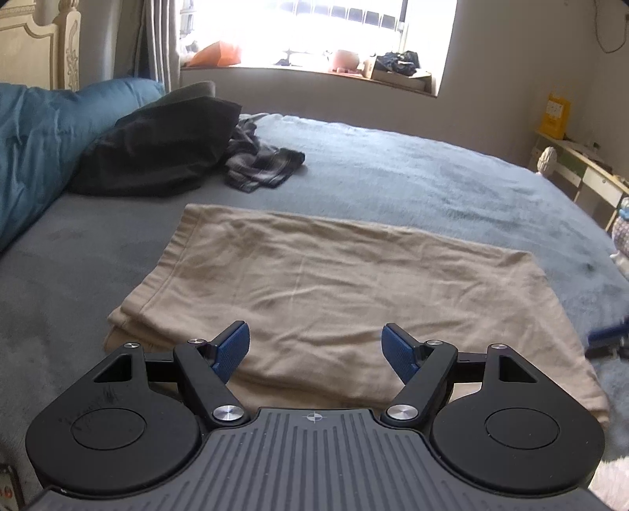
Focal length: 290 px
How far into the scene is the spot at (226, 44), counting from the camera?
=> 124.8 centimetres
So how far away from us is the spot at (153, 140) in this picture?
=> 40.7 centimetres
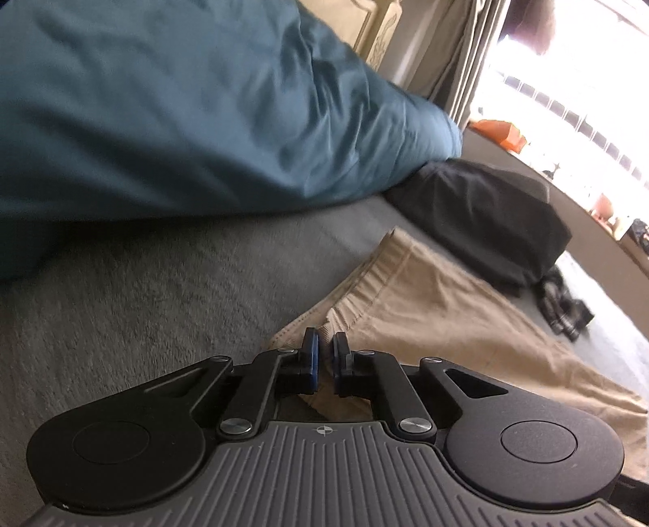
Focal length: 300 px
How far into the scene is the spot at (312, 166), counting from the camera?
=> 27.0 centimetres
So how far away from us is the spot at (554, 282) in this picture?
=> 40.0 centimetres
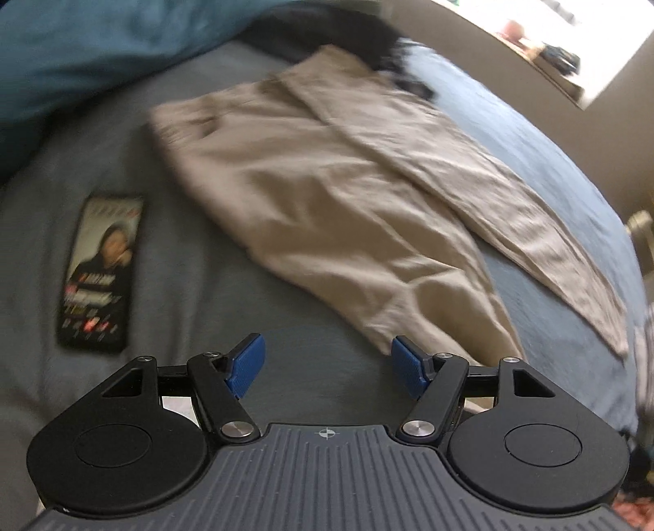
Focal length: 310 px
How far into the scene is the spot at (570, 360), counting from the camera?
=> 36.7 centimetres
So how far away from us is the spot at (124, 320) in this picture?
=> 23.0 centimetres
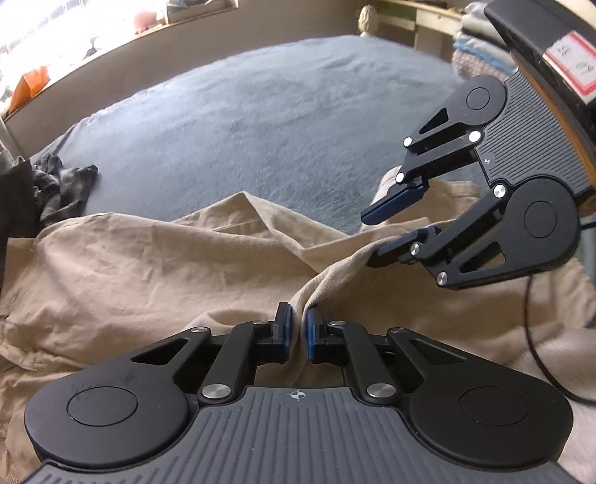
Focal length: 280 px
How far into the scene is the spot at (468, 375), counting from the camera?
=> 6.1 centimetres
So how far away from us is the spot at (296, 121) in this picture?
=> 41.3 centimetres
